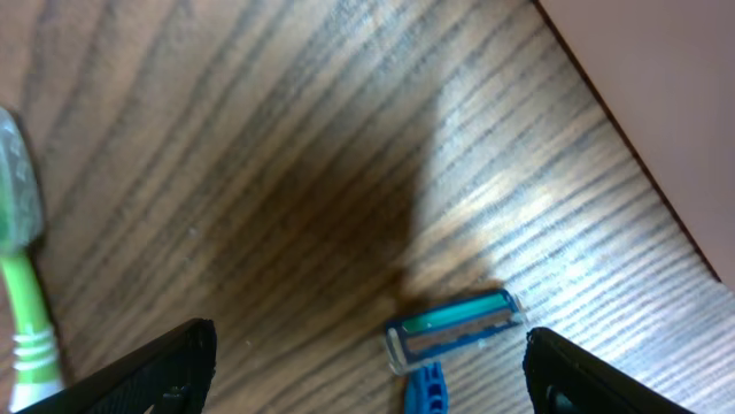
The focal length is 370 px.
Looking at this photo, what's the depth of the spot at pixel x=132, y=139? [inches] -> 3.8
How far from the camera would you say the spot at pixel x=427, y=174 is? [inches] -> 4.0
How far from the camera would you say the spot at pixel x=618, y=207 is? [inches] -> 4.1
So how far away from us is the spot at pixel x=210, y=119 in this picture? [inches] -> 3.8
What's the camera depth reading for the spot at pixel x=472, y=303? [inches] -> 4.2
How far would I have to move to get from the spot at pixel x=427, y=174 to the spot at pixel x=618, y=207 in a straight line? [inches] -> 2.2
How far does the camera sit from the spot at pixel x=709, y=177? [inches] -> 4.0
